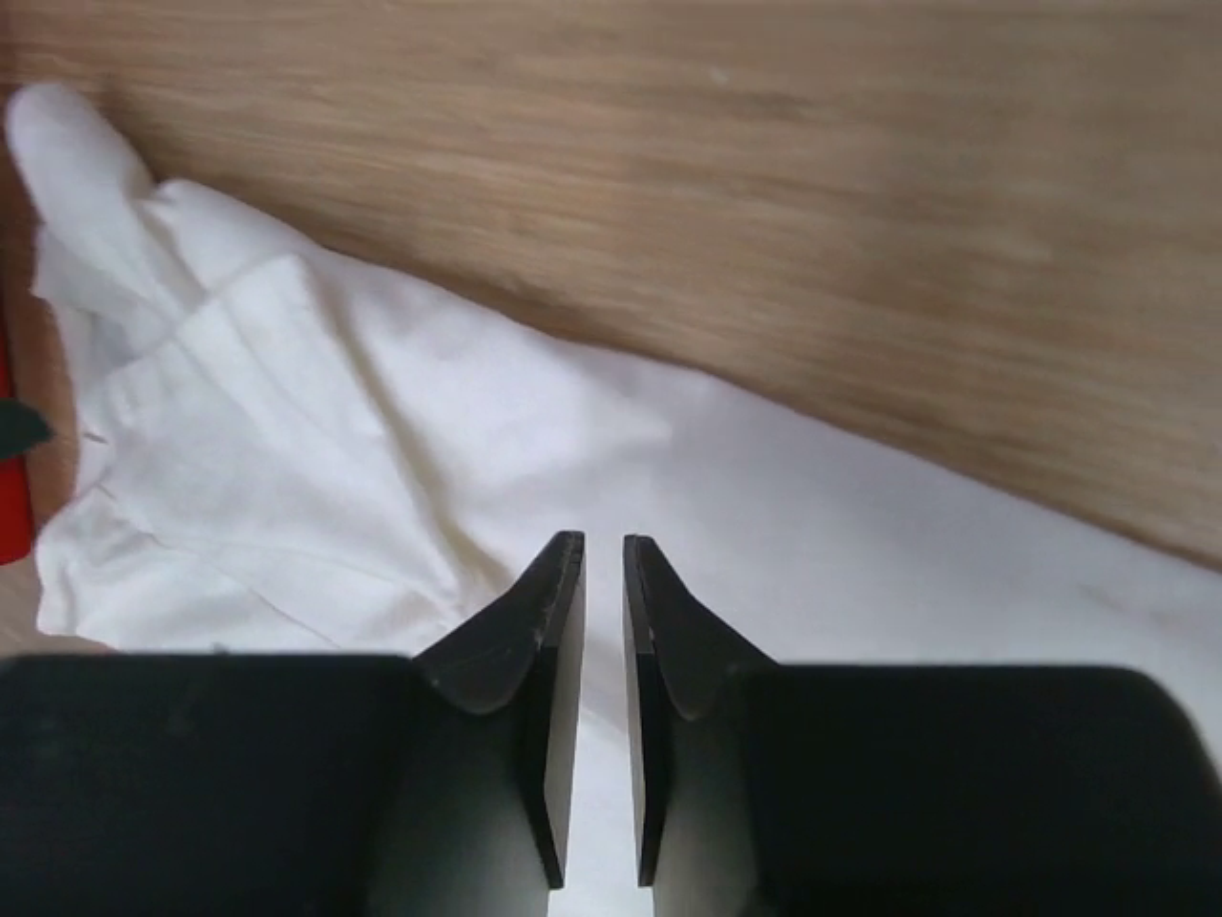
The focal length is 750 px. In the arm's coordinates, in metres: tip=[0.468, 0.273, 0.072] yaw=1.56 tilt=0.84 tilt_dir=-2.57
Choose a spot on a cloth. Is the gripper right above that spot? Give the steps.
Cloth: pixel (333, 449)
Spot straight below the gripper: (698, 499)
Error right in the image ≈ -0.112 m
Error up in the image ≈ 0.004 m
Image right, in the arm's axes = (cos(yaw), sin(yaw)) = (cos(1.56), sin(1.56)) = (0.011, 1.000)
Image up, in the arm's axes = (-sin(yaw), cos(yaw)) = (-1.000, 0.011)
Move = error right × image right + error up × image up = -0.112 × (0.011, 1.000) + 0.004 × (-1.000, 0.011) = (-0.005, -0.112) m
Goal = tip + move = (0.468, 0.273) + (-0.005, -0.112) = (0.463, 0.161) m
Distance to move = √((-0.005)² + (-0.112)²) = 0.112 m
Lined up (within 0.02 m)? 0.112 ≥ 0.02, so no
